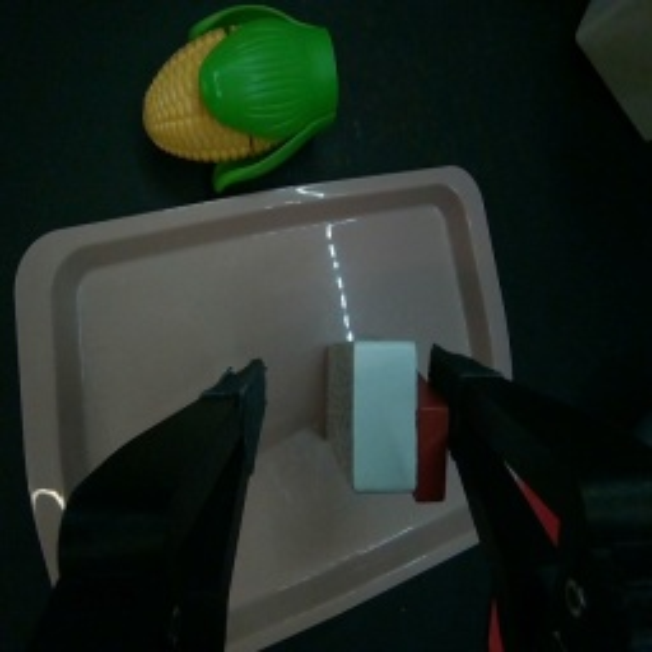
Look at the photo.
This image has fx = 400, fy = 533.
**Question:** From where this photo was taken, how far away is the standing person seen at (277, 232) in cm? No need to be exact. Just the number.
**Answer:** Not found.

**Question:** Give a pixel on a pink plate, and its distance along the optical axis in cm.
**Answer:** (205, 296), 21 cm

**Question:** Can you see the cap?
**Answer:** No.

**Question:** is there a toy corn here
**Answer:** Yes.

